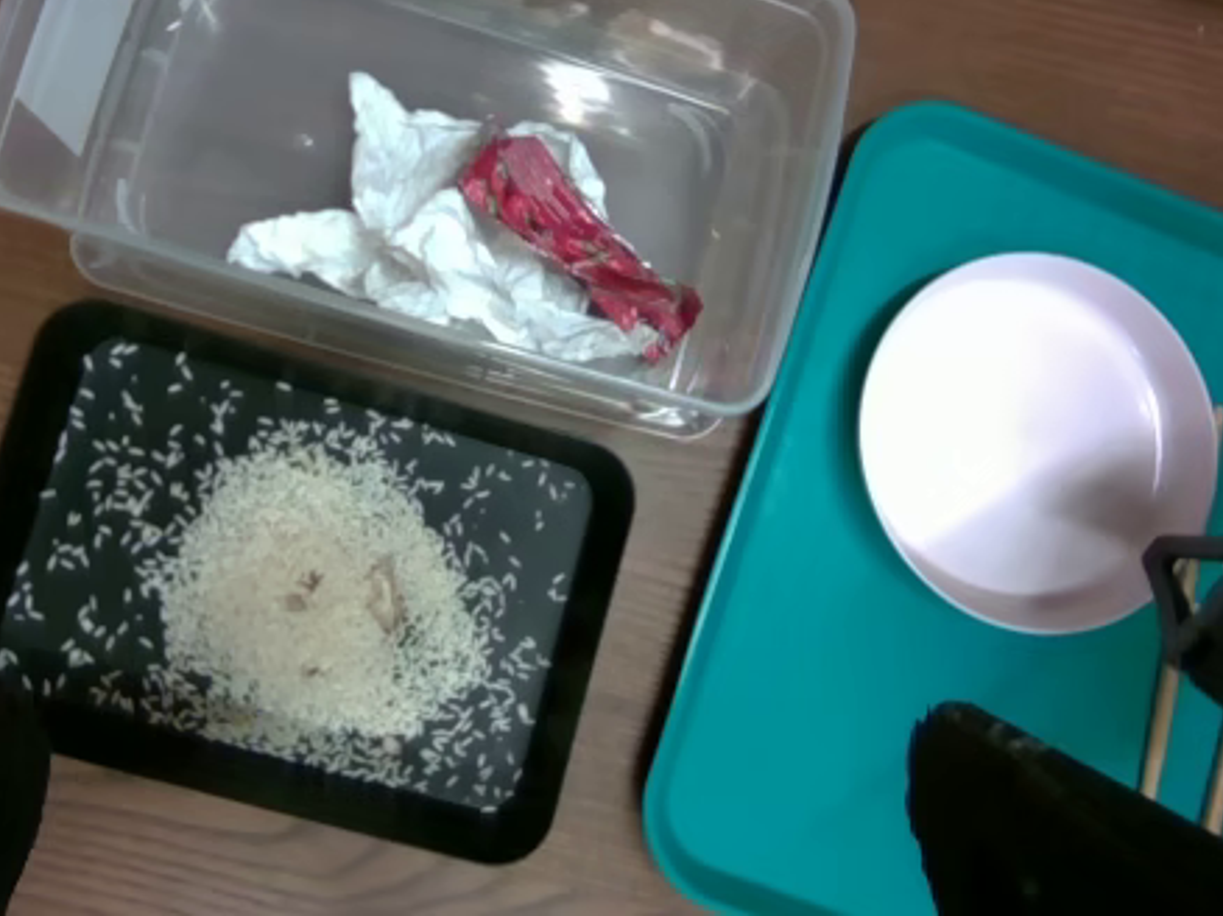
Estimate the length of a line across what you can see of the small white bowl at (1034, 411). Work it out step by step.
Real size ≈ 18.2 cm
Edges: (926, 579), (1147, 302)
Size in the image = √((1147 − 926)² + (579 − 302)²) = 354 px
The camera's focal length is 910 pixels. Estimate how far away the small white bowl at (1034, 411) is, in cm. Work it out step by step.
Depth = focal length × real size / size in the image = 910 × 18.2 / 354 = 46.8 cm
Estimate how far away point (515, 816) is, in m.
0.42
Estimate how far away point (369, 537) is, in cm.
42.6
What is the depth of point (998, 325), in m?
0.47
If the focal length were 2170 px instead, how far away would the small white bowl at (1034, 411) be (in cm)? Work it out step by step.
Depth = focal length × real size / size in the image = 2170 × 18.2 / 354 = 111.6 cm
